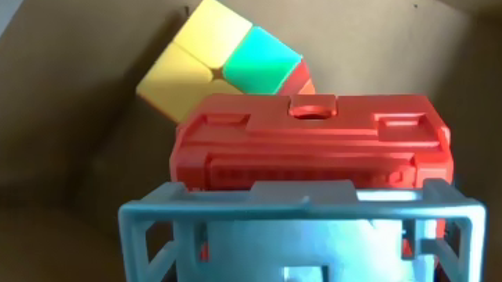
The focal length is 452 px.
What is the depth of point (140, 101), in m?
0.233
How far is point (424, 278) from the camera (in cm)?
6.9
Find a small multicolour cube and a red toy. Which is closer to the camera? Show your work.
Small multicolour cube: at (226, 60), depth ≈ 17.6 cm
Red toy: at (312, 142), depth ≈ 7.9 cm
Comparison: 7.9 < 17.6
Closer to the camera: red toy
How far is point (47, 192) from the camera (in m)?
0.209
